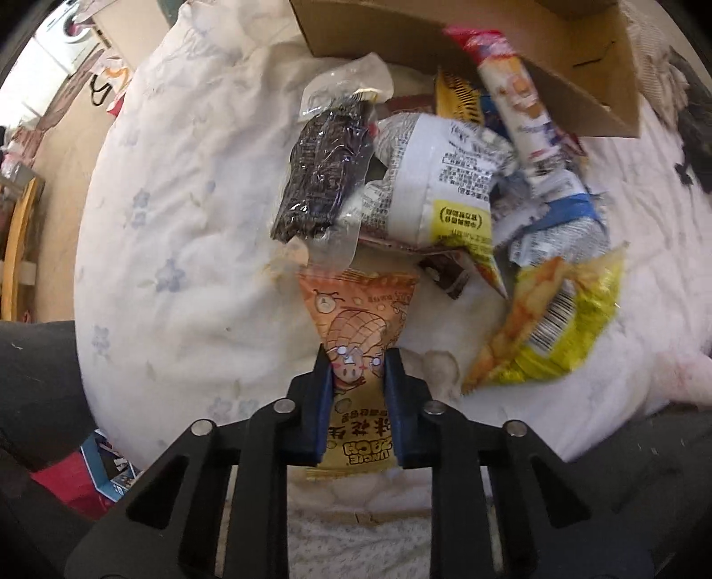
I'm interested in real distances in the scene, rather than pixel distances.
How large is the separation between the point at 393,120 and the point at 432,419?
0.138 meters

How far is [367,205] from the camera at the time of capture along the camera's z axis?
117 millimetres

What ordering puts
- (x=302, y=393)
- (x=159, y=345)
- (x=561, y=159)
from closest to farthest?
1. (x=302, y=393)
2. (x=561, y=159)
3. (x=159, y=345)

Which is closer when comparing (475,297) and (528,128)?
(528,128)

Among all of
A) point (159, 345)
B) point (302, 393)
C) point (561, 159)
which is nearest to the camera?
point (302, 393)

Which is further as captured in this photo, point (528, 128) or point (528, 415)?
point (528, 415)

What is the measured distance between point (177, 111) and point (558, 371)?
0.301 metres

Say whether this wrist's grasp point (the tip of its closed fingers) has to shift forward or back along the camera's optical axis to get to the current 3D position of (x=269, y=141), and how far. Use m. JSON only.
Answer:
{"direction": "forward", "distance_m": 0.024}

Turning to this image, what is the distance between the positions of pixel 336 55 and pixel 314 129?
9.7 cm

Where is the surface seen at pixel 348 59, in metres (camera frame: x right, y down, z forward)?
(-0.008, -0.186, 0.169)

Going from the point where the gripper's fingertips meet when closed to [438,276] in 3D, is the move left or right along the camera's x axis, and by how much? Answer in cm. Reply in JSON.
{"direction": "right", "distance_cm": 4.4}

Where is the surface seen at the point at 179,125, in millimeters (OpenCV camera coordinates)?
(-136, -122, 150)

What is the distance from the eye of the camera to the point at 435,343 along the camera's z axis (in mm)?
145

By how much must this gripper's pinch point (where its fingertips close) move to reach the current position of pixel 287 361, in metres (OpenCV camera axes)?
(-0.037, 0.006, 0.007)

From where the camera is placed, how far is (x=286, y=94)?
160mm

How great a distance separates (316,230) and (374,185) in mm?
35

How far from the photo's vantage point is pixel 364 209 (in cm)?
11.7

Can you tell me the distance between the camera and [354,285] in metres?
0.122

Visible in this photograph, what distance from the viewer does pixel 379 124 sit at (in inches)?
5.36

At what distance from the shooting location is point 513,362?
0.372 feet

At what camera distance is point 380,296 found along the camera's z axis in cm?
12.2

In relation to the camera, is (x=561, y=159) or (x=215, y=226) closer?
(x=561, y=159)

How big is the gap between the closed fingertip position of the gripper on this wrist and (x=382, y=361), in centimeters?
2.4

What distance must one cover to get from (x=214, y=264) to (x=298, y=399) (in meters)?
0.100

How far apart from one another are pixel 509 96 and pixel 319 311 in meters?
0.136

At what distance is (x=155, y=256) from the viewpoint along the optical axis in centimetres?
14.0

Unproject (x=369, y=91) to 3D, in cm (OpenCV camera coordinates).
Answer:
(0.7, -11.8, 13.7)
